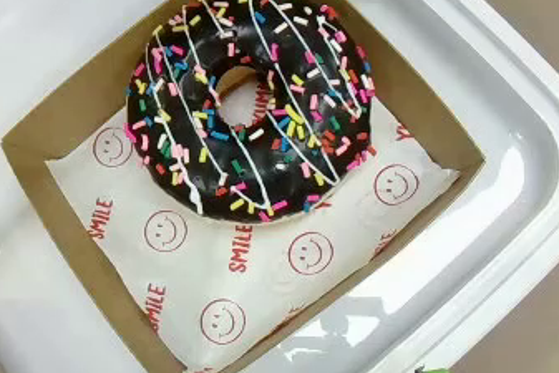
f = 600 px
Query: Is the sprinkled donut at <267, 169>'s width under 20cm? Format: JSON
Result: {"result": true}
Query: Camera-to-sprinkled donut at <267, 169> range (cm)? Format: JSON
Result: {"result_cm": 21.1}
